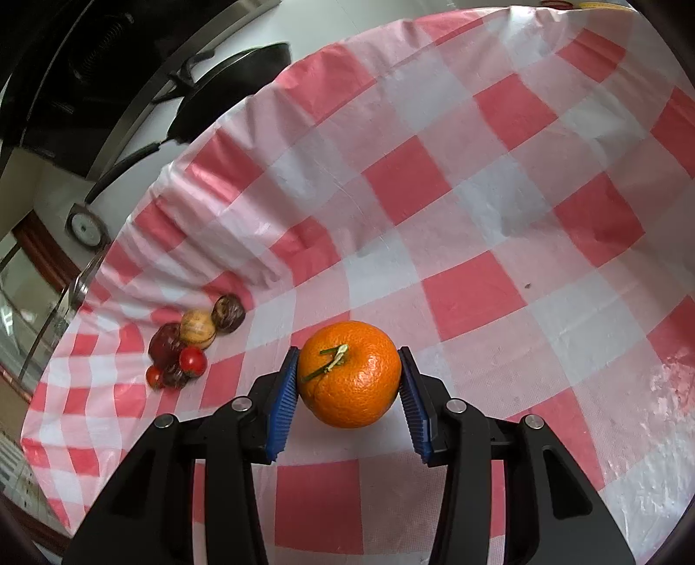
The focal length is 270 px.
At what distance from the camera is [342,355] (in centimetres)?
10.0

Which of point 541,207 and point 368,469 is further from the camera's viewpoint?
point 541,207

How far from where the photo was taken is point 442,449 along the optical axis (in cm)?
6.4

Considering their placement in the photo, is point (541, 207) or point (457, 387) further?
point (541, 207)

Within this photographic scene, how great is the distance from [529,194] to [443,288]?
96 millimetres

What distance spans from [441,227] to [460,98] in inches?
4.10

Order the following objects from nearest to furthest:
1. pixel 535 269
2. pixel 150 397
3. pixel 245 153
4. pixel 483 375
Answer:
pixel 483 375 < pixel 535 269 < pixel 245 153 < pixel 150 397

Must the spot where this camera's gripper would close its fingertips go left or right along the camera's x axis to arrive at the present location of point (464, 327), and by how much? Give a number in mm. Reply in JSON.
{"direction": "right", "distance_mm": 65}

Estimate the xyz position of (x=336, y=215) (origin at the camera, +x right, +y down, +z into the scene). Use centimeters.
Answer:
(-1.1, -6.3, 22.2)

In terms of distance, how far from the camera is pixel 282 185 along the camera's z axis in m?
0.201

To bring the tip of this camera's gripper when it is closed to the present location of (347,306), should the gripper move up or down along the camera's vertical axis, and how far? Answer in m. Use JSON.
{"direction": "up", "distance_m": 0.023}

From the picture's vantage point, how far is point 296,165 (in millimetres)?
190

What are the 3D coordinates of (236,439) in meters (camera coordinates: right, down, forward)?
(-0.032, 0.042, 0.062)

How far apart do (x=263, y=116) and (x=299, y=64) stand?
0.048 meters

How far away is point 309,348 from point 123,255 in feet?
0.950

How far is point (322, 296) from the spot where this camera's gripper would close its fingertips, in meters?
0.107

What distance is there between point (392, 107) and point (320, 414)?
195mm

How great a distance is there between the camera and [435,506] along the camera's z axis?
0.085 meters

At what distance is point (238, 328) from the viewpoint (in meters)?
0.269

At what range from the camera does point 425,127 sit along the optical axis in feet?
0.548

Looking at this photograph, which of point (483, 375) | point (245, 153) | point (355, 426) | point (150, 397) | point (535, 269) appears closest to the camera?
point (355, 426)

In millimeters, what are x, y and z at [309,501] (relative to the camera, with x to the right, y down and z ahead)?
(-22, 116, 111)

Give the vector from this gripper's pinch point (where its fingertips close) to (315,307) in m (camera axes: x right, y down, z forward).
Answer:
(-0.029, -0.021, 0.095)

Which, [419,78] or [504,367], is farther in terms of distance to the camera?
[419,78]

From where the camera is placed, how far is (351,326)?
11.1 cm

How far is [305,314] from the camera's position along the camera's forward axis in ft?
0.740

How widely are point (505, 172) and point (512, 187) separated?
0.041 ft
